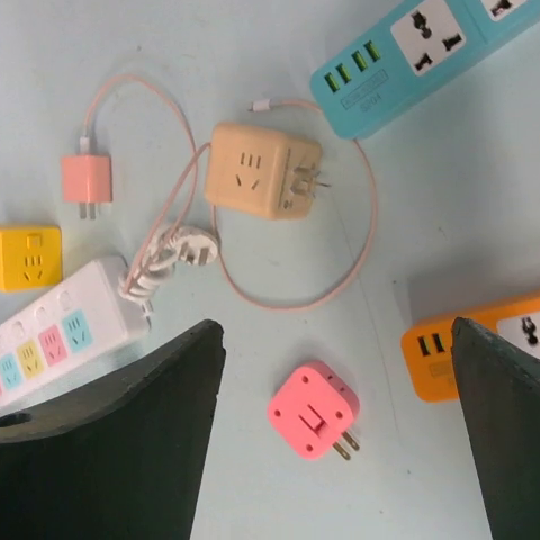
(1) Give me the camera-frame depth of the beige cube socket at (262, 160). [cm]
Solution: Its depth is about 31 cm.
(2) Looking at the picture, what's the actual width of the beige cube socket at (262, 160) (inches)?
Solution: 3 in or so.
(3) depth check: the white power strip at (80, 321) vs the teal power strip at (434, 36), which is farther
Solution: Looks like the white power strip.
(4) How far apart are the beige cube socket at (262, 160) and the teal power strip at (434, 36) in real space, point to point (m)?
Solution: It's about 0.13 m.
